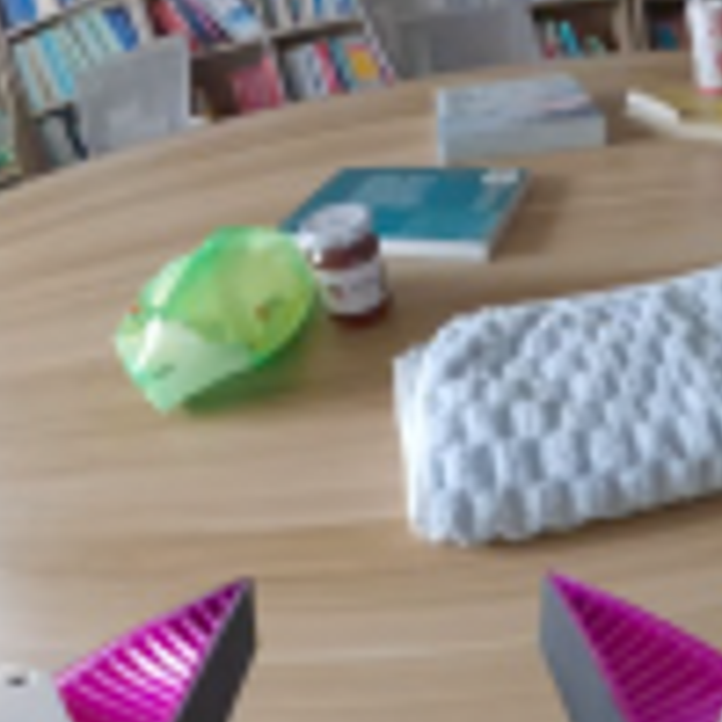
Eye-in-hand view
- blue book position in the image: <433, 215>
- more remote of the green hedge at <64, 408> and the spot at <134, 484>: Not in view.
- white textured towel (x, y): <660, 390>
